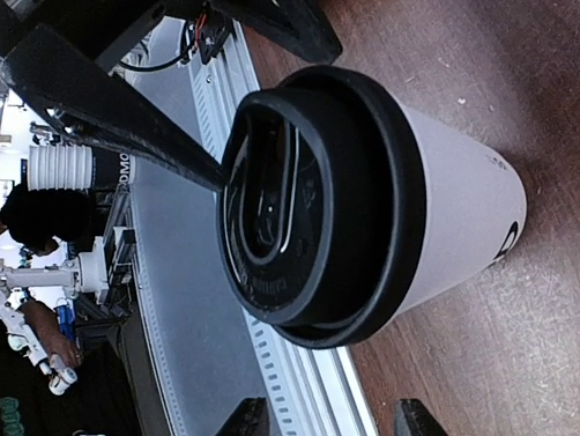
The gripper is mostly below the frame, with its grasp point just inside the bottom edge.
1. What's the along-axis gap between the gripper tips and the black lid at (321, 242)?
That'd be 1.8 cm.
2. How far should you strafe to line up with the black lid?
It comes to 0.2 cm left.
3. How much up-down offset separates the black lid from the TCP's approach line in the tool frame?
Nudge it 4.3 cm up.
